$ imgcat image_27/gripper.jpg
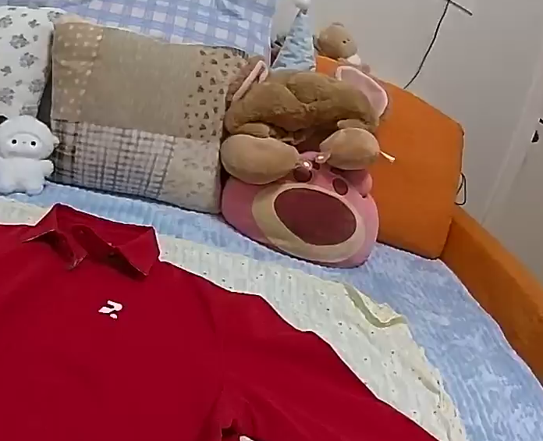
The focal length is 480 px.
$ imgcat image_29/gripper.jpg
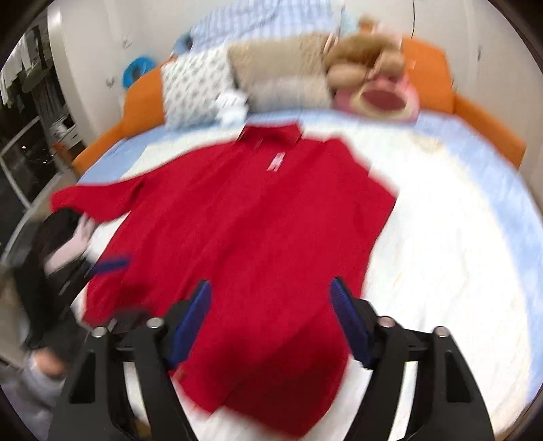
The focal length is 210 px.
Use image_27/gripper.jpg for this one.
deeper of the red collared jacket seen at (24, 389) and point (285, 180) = point (285, 180)
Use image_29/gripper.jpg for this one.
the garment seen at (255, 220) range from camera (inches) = 13.0
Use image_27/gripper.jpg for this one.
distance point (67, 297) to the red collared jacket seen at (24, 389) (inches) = 6.7
